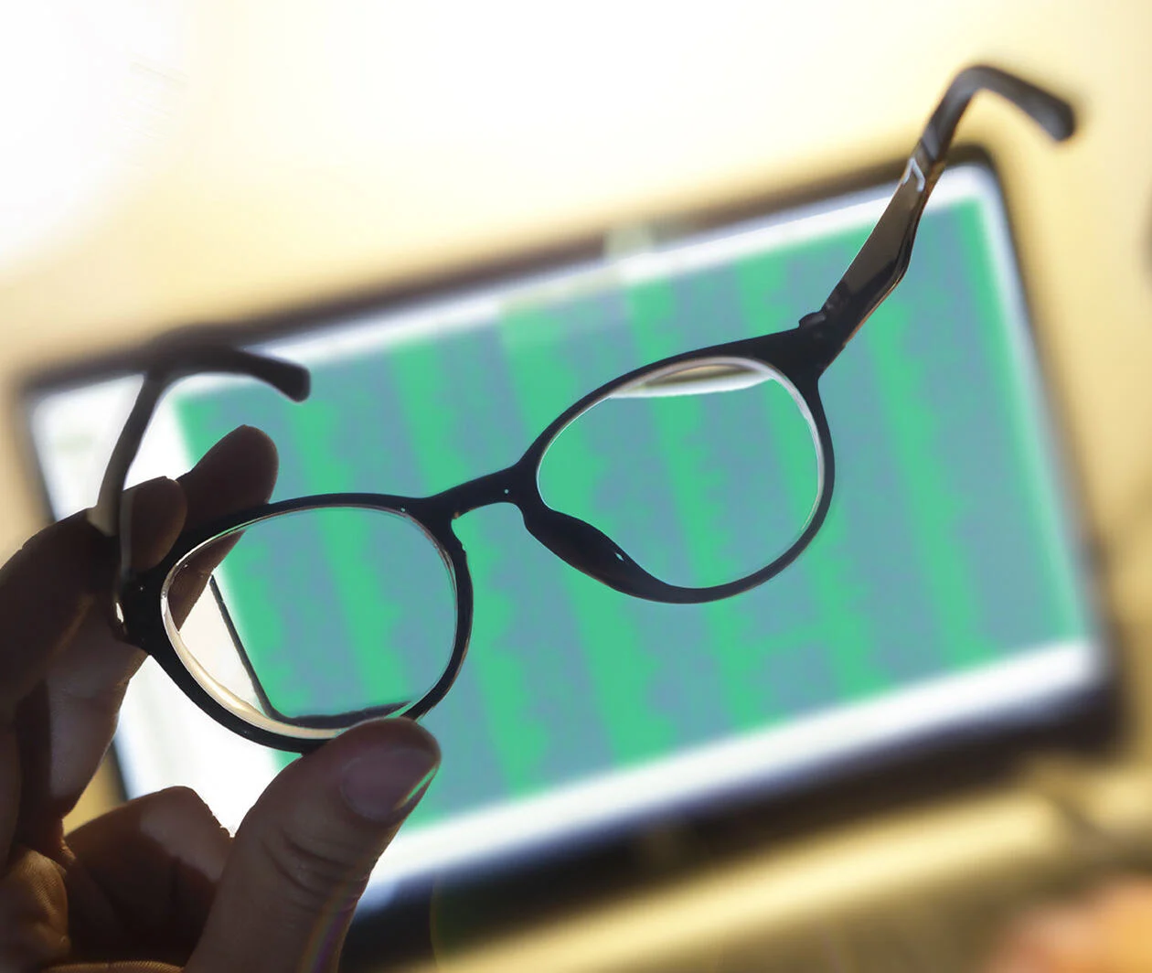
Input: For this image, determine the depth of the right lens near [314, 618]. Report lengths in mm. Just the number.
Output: 186
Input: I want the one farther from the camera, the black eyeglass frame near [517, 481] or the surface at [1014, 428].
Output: surface at [1014, 428]
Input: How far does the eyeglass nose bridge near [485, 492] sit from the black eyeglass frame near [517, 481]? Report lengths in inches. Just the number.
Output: 0.2
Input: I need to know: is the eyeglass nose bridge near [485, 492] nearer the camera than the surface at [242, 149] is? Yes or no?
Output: Yes.
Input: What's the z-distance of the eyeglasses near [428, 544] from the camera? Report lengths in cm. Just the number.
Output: 18.4
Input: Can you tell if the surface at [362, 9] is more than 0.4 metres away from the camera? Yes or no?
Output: No.
